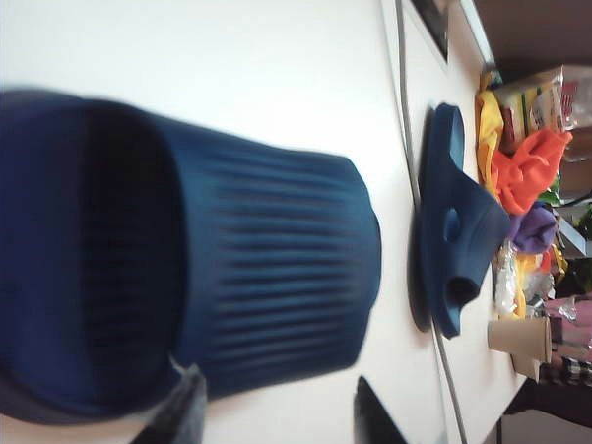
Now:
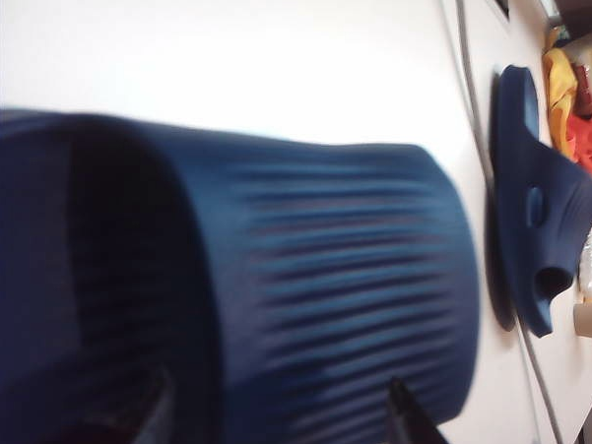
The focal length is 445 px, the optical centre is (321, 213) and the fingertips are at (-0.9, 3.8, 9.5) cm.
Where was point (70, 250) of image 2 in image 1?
[81, 201]
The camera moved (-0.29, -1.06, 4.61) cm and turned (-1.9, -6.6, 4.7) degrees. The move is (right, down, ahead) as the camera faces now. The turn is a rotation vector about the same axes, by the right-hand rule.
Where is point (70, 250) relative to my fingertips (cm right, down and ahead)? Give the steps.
Match in image 1: (81, 201)
Lens distortion: small
With the camera's turn undone = (81, 201) rotated by (1.9, 6.6, -4.7) degrees = (143, 204)
Disparity in x = 143 - 70 = 73 px
Pixels from centre = 143 - 321 = -178 px
Depth = (focal length * move right - pixels from centre * move ahead) / disparity = (445 * (-0.29) - (-178) * 4.61) / 73 = (-129.05 - (-820.58)) / 73 = 691.53 / 73 = 9.5 cm
Right of the camera = (x - centre x) * depth / focal length = (70 - 321) * 9.5 / 445 = -5.4 cm
Down from the camera = (y - centre y) * depth / focal length = (250 - 213) * 9.5 / 445 = 0.8 cm
Offset = (right, down, depth) - fingertips = (-5.4, 0.8, 9.5) - (-0.9, 3.8, 9.5) = (-4.5, -3.0, 0.0) cm
Is that point where the fingertips would close? no
